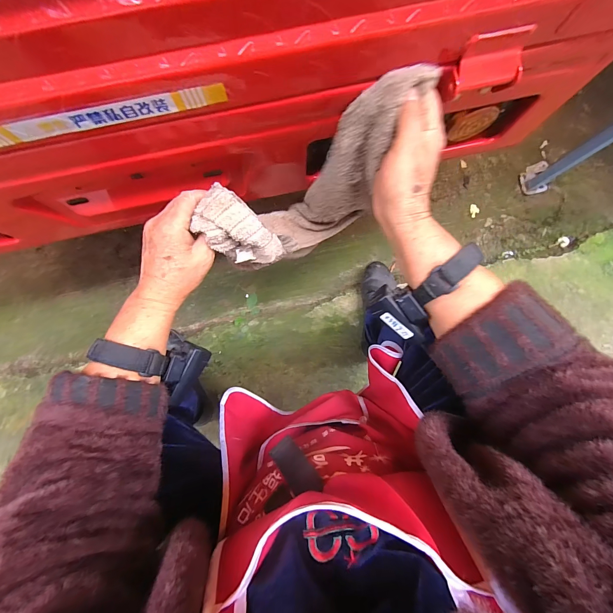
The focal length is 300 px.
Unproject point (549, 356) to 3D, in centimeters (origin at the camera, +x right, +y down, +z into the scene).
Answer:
(20.4, 4.2, 25.3)

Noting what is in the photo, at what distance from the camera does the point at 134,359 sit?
0.290 meters

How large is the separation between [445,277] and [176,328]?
30.02 inches

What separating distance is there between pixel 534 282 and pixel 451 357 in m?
0.770

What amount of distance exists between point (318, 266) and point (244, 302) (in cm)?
24.5

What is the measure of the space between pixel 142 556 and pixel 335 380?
616 millimetres

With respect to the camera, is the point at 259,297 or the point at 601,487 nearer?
the point at 601,487

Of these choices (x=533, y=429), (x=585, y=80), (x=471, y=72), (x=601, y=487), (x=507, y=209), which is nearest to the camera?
(x=601, y=487)

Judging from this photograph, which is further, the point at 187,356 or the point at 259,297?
the point at 259,297

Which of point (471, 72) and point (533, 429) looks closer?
point (533, 429)

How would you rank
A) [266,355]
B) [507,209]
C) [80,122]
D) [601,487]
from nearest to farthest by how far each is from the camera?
1. [601,487]
2. [80,122]
3. [266,355]
4. [507,209]

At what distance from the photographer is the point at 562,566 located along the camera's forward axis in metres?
0.130

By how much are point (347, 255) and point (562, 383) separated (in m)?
0.693

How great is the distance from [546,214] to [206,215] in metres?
1.024

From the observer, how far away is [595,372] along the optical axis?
0.240m

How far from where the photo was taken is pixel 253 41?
227 mm

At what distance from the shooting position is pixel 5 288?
2.950ft

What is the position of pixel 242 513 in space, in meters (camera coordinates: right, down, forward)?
(-0.074, 0.240, 0.349)

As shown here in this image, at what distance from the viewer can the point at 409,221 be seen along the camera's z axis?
0.948 ft

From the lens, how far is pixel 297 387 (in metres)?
0.808

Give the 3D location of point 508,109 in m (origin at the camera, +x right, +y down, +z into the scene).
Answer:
(0.267, -0.260, 0.398)

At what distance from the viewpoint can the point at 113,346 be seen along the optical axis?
0.288 meters

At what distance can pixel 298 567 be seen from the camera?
0.194m
